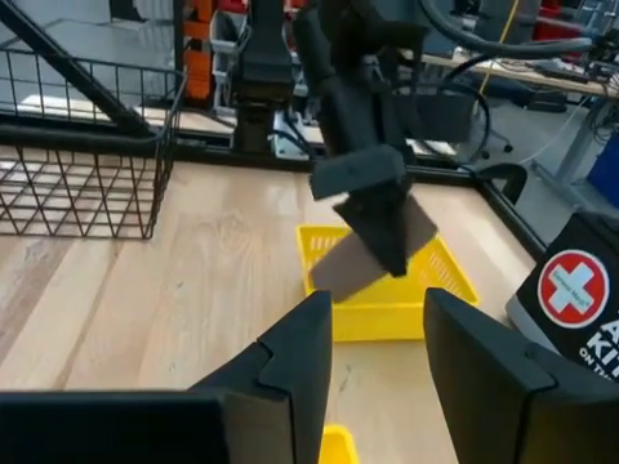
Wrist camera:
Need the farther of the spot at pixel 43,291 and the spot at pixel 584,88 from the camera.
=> spot at pixel 584,88
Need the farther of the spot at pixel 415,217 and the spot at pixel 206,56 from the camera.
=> spot at pixel 206,56
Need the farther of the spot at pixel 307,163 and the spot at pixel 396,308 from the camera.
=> spot at pixel 307,163
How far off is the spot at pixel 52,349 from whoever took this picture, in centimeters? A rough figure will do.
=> 33
